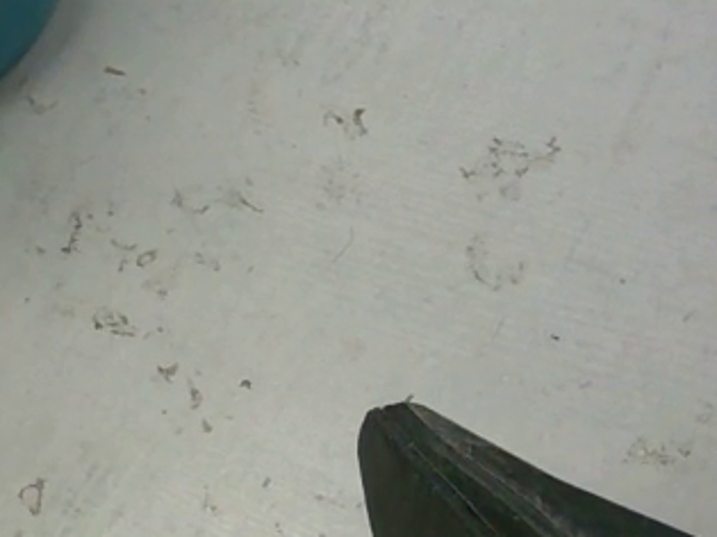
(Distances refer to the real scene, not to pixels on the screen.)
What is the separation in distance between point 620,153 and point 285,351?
14.8 cm

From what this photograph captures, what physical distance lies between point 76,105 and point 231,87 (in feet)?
0.26

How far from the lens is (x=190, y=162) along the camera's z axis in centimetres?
44.0

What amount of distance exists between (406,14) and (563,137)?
0.315 feet

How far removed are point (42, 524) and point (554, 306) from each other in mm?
208

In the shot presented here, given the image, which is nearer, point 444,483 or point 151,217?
point 444,483

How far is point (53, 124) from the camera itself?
46.4cm

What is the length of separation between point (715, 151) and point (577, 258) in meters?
0.07

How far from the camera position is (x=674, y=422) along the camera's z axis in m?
0.36

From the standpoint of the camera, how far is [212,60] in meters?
0.47

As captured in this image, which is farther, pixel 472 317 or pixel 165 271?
pixel 165 271

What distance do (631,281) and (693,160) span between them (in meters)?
0.06

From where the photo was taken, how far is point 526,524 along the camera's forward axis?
0.10 meters

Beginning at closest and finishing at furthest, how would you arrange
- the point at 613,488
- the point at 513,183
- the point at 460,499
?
the point at 460,499, the point at 613,488, the point at 513,183

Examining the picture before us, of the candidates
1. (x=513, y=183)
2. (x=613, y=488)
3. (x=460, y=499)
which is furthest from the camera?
(x=513, y=183)

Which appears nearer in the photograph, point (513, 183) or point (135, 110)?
point (513, 183)

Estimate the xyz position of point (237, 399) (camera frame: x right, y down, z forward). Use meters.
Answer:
(-0.047, 0.050, 0.381)

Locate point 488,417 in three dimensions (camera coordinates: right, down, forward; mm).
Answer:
(43, 52, 367)

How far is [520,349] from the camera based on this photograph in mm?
378

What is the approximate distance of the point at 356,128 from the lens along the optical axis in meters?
0.44

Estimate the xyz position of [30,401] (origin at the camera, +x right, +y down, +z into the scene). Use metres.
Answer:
(-0.134, 0.055, 0.391)

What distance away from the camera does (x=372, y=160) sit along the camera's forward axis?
0.43 meters

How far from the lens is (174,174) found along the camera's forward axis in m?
0.44
